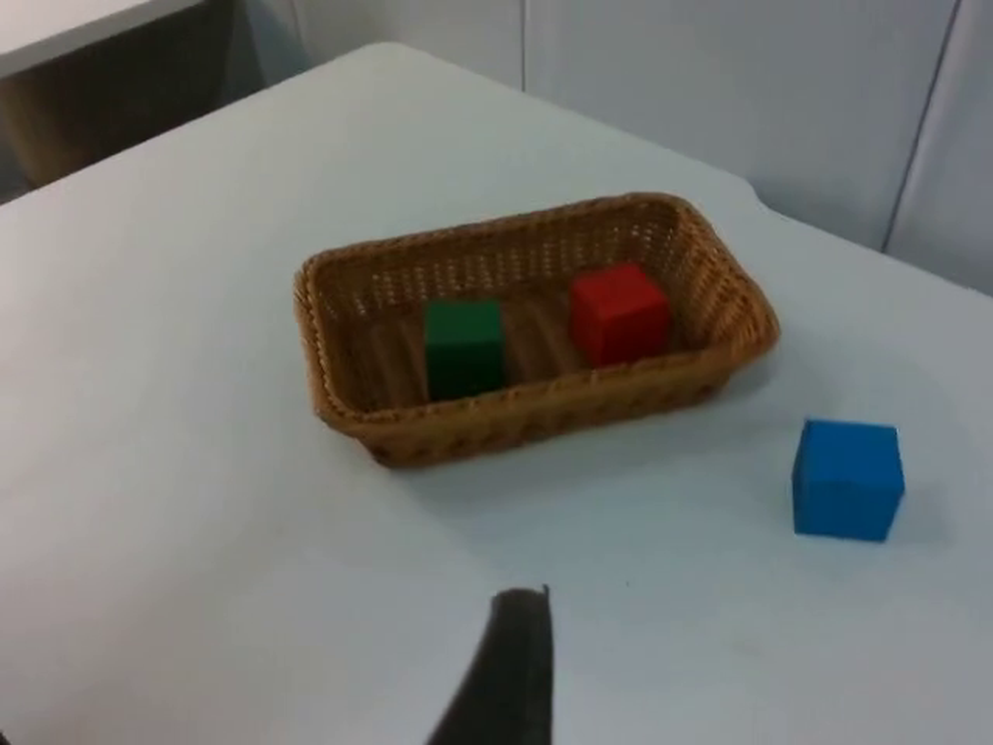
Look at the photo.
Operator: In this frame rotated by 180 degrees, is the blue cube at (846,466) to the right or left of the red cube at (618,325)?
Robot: left
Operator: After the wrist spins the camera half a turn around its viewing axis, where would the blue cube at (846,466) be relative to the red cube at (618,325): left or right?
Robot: left
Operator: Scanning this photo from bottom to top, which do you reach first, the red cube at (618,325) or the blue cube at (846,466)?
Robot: the blue cube
